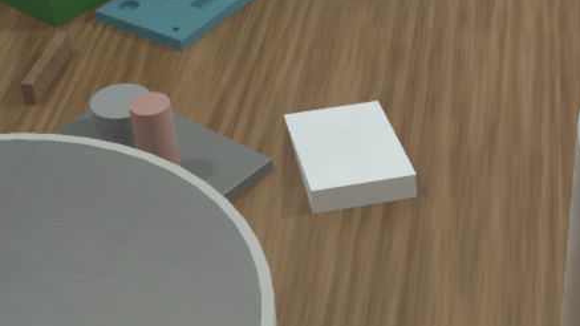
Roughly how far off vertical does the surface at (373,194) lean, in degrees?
Approx. 0°
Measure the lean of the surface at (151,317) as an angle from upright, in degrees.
Approx. 23°
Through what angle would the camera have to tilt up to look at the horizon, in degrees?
Approx. 37°
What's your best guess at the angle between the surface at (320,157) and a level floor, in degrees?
Approx. 9°
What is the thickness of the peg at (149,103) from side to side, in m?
Approx. 0.02m
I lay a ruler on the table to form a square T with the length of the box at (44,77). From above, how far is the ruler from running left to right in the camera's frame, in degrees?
Approx. 16°
